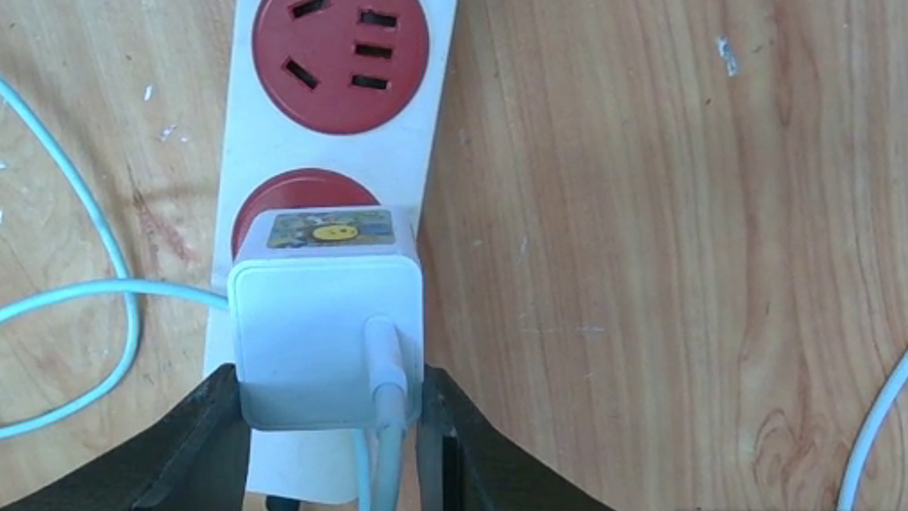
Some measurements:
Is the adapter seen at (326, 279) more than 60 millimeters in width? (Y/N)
N.
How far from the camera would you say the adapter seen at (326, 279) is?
It's 123 millimeters away.
